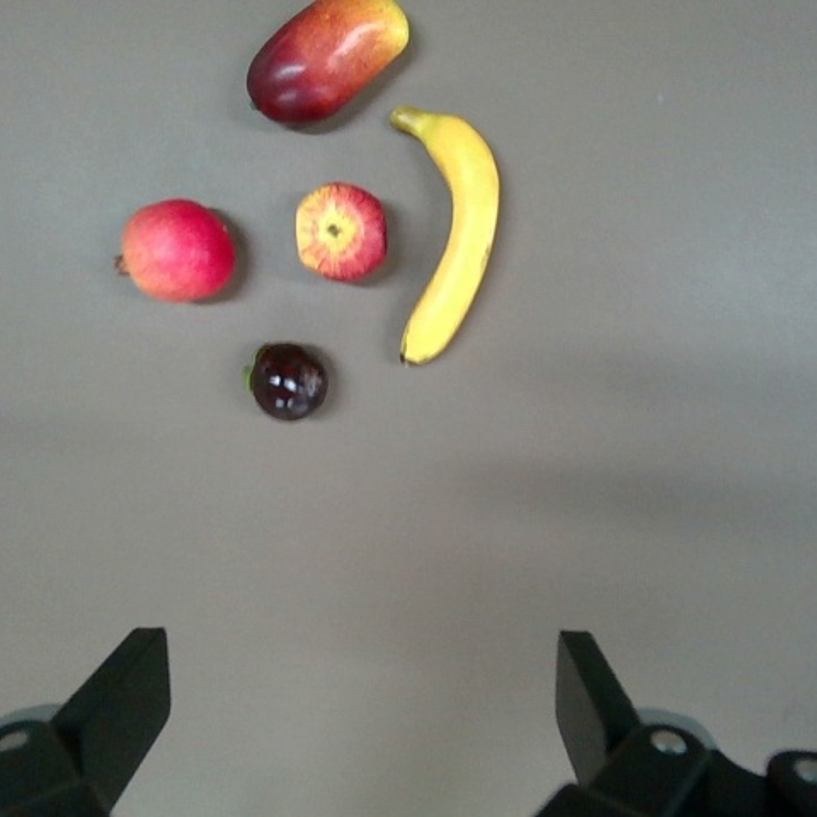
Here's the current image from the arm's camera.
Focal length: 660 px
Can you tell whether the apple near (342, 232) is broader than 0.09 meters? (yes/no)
no
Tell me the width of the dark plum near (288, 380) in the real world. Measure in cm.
To fit around the dark plum near (288, 380), the fingers should spread 5.9 centimeters.
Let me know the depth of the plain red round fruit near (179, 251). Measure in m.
The range from the camera to the plain red round fruit near (179, 251) is 0.462 meters.
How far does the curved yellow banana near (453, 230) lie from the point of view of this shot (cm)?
The curved yellow banana near (453, 230) is at a depth of 48.1 centimeters.
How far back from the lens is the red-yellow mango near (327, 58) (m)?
The red-yellow mango near (327, 58) appears at a camera distance of 0.447 meters.
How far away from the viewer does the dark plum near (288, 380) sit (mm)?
From the lens, the dark plum near (288, 380) is about 492 millimeters away.
